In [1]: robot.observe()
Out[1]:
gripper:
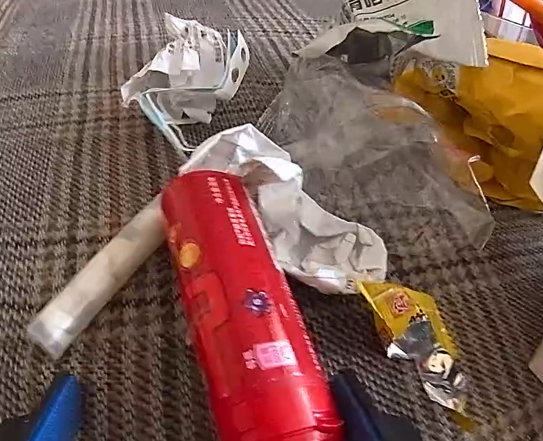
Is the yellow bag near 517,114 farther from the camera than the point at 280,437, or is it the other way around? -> the yellow bag near 517,114
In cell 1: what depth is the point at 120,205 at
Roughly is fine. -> ~158 mm
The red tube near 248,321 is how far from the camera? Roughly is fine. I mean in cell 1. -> ~100 mm
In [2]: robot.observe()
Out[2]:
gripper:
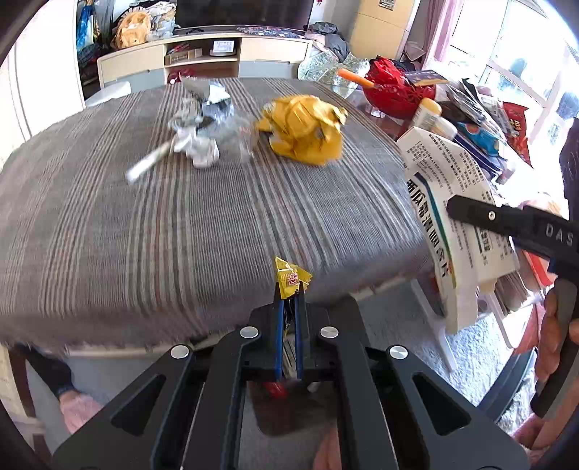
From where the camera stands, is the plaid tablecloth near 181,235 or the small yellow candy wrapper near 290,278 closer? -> the small yellow candy wrapper
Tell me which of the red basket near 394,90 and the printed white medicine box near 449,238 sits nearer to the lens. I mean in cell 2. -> the printed white medicine box
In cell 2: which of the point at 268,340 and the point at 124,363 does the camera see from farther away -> the point at 124,363
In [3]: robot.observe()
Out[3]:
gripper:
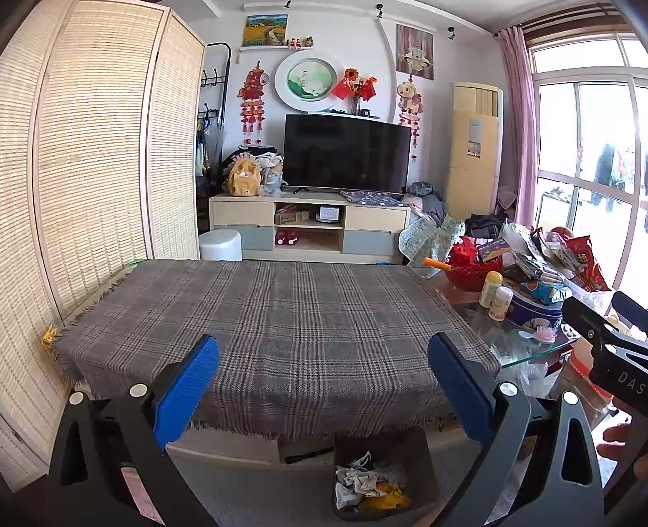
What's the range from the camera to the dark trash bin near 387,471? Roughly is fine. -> ~438 mm
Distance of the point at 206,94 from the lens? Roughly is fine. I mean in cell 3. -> ~1776 mm
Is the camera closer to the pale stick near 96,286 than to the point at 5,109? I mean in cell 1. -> yes
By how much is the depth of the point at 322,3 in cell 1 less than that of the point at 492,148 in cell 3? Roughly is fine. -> 1263 mm
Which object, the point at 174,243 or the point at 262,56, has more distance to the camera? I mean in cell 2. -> the point at 262,56
